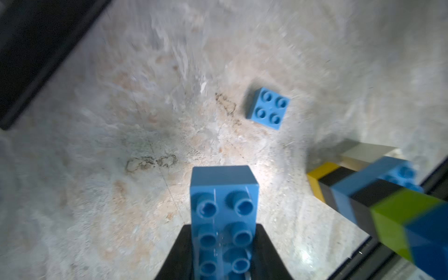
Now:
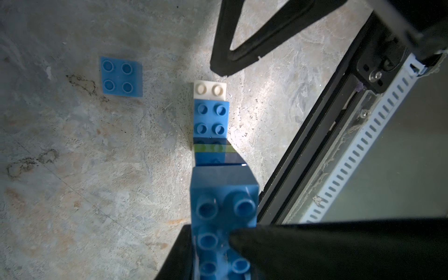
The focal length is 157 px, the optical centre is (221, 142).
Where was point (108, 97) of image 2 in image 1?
[242, 121]
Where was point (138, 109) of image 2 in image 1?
[263, 139]
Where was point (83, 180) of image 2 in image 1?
[186, 193]
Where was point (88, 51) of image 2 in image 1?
[242, 78]
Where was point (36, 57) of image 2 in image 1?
[199, 72]
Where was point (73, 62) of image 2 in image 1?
[226, 84]
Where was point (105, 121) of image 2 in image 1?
[229, 142]
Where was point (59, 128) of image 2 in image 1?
[188, 137]
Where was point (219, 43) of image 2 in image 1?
moved
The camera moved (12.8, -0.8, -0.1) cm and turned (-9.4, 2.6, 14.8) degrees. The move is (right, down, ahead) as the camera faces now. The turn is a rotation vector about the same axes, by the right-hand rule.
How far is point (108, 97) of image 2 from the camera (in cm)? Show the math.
In image 1: (242, 121)
Lens distortion: small
With the camera's turn undone = (242, 121) rotated by (9.4, -2.6, -14.8) degrees = (226, 90)
Disparity in x = 226 - 108 = 118 px
Pixels from centre = 226 - 221 = 5 px
Depth = (focal length · move right - pixels from centre · move ahead) / disparity = (157 · 12.8 - 5 · (-0.1)) / 118 = (2009.6 - (-0.5)) / 118 = 2010.1 / 118 = 17.0 cm
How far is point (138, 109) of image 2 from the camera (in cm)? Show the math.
In image 1: (263, 139)
Lens distortion: small
With the camera's turn undone = (263, 139) rotated by (9.4, -2.6, -14.8) degrees = (251, 103)
Disparity in x = 251 - 138 = 113 px
Pixels from centre = 251 - 221 = 30 px
Depth = (focal length · move right - pixels from centre · move ahead) / disparity = (157 · 12.8 - 30 · (-0.1)) / 113 = (2009.6 - (-3)) / 113 = 2012.6 / 113 = 17.8 cm
